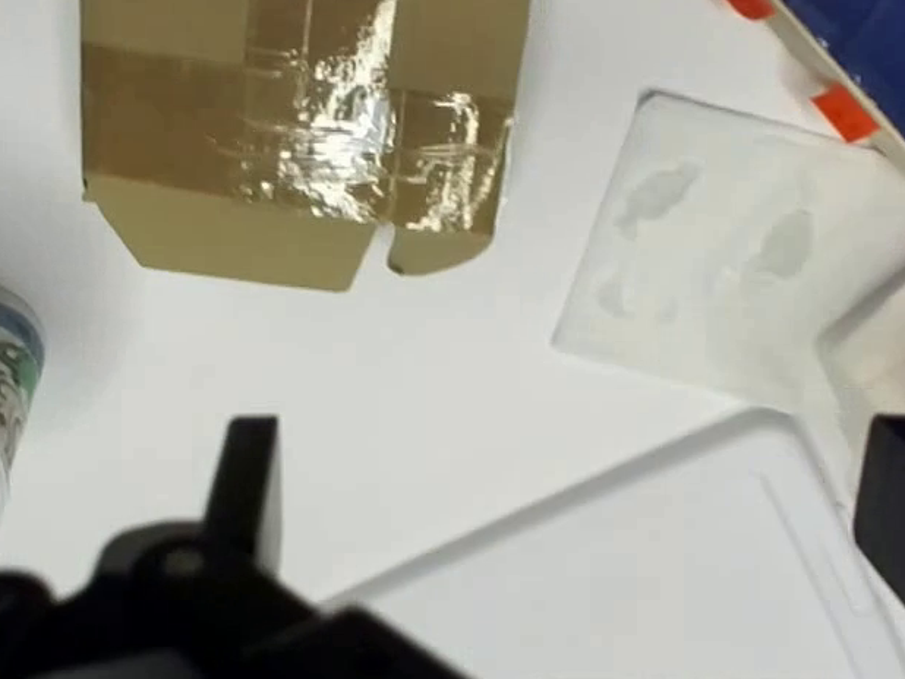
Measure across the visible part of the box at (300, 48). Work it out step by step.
Actual span ~ 16.3 cm
Endpoints: (79, 48), (523, 48)
Span in pixels = 523 - 79 = 444 px
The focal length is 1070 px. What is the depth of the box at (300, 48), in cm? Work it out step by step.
Distance from the camera = focal length * actual span / span in pixels = 1070 * 16.3 / 444 = 39.3 cm
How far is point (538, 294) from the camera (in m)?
0.496
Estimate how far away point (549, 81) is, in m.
0.454
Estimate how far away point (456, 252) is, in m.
0.418
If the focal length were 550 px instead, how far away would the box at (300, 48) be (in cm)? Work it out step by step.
Distance from the camera = focal length * actual span / span in pixels = 550 * 16.3 / 444 = 20.2 cm
